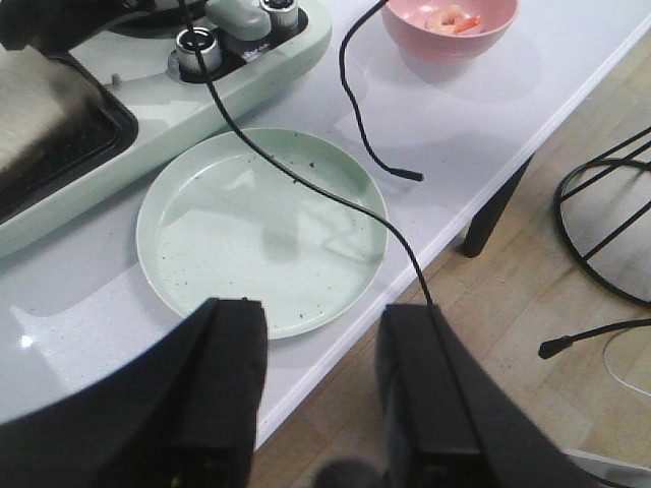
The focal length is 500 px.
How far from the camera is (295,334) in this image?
334 mm

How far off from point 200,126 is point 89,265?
0.437 feet

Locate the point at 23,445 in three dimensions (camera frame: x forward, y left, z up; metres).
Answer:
(0.062, 0.038, -0.028)

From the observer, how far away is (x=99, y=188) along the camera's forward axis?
0.353 metres

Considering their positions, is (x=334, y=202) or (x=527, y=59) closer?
(x=334, y=202)

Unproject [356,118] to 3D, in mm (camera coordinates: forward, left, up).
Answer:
(456, -28, 94)

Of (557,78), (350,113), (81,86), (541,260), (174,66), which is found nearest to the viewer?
(81,86)

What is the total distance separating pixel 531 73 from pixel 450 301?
2.766 ft

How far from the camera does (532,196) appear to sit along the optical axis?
1.469 metres

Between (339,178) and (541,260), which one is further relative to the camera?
(541,260)

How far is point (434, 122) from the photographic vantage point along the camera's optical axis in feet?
1.538

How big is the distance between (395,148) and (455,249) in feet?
3.164

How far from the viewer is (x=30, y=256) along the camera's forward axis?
36.8cm

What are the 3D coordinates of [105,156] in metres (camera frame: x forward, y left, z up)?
(0.348, 0.153, 0.045)

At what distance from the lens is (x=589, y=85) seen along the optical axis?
1.664ft

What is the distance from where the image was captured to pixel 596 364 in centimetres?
121.6

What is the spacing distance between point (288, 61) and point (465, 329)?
0.983 metres

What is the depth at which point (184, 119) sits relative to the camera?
37.3 centimetres

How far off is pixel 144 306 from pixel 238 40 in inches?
8.90

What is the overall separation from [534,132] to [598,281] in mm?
1029

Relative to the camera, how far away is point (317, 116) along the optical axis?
18.24 inches

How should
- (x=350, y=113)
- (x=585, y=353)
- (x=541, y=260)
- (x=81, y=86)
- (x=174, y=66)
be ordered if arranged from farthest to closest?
(x=541, y=260) → (x=585, y=353) → (x=350, y=113) → (x=174, y=66) → (x=81, y=86)

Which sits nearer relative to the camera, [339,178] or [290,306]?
[290,306]
